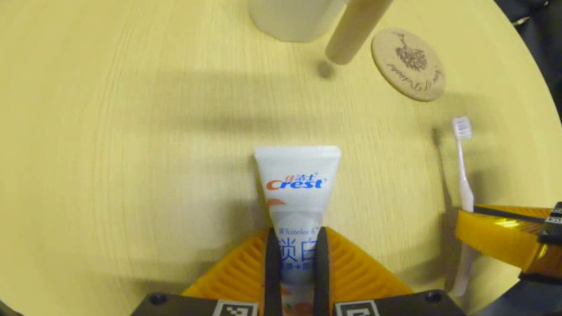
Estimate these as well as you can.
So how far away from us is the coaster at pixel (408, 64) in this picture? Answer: 7.9 inches
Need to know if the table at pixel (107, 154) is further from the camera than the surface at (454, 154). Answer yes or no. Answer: no
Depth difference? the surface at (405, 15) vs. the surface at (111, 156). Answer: 3.2 inches
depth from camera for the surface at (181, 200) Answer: 5.8 inches
